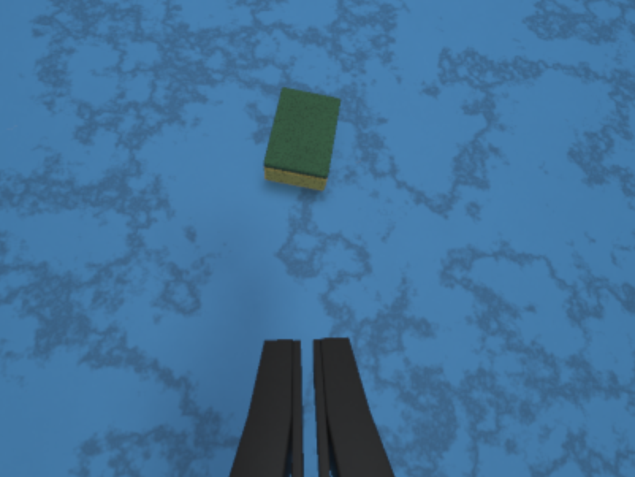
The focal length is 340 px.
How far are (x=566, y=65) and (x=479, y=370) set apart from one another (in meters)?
0.371

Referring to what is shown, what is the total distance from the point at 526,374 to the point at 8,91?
514mm

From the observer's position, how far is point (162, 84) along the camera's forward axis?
33.8 cm

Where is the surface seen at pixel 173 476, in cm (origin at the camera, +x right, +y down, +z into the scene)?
(-9.6, 15.9, 21.4)

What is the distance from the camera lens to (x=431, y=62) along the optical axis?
1.287ft

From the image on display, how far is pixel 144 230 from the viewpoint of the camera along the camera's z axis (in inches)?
10.97

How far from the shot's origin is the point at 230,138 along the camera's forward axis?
32.3 centimetres

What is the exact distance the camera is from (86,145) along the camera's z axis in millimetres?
303

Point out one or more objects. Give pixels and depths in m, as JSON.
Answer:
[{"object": "sponge", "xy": [301, 138], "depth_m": 0.301}]

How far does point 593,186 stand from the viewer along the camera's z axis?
352 millimetres

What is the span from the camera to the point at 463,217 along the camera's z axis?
32.0 centimetres

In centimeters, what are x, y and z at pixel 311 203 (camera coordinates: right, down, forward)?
(-0.6, -3.0, 30.7)

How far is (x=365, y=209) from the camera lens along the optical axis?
1.020 ft

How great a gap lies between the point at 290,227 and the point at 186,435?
175mm

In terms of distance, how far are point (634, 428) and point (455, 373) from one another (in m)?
0.146
